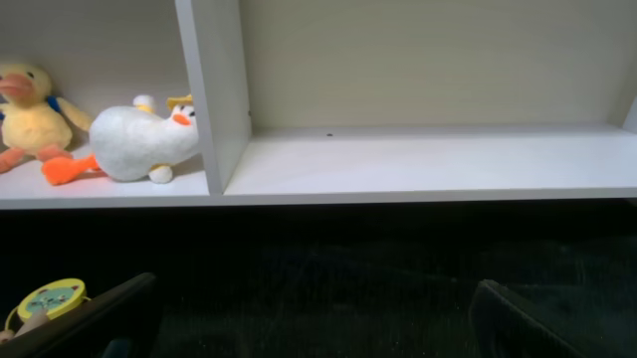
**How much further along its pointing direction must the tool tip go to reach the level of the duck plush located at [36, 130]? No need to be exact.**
Approximately 28cm.

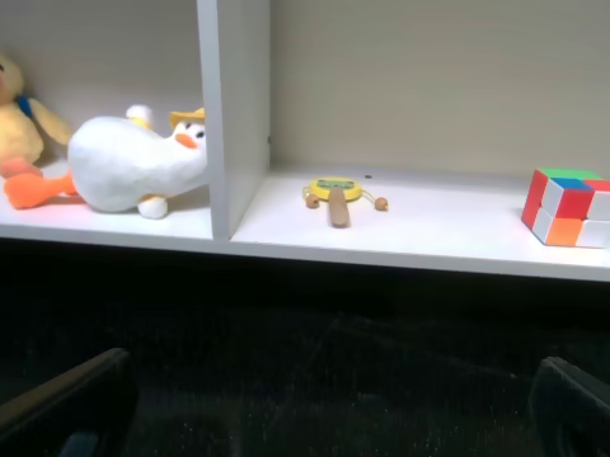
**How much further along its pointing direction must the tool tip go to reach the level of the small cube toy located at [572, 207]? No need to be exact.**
Approximately 22cm.

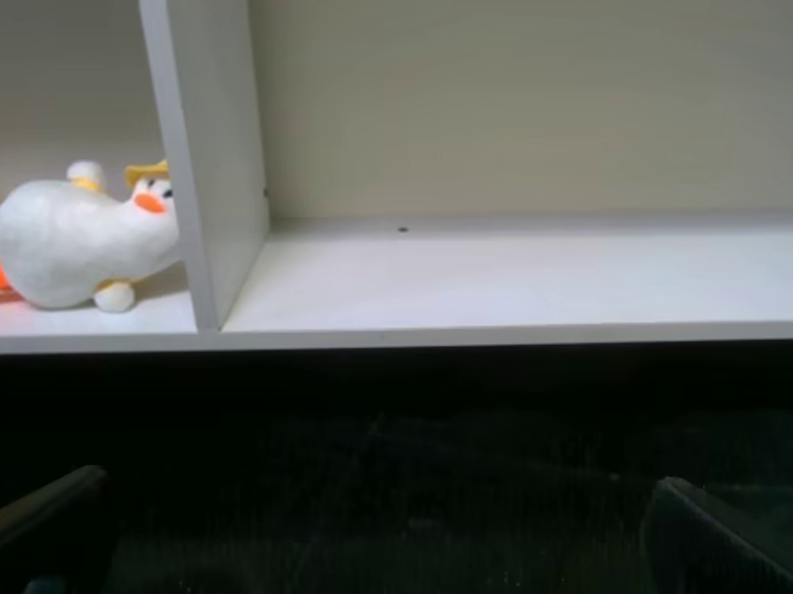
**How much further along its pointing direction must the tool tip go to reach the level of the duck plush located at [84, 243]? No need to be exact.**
Approximately 22cm.

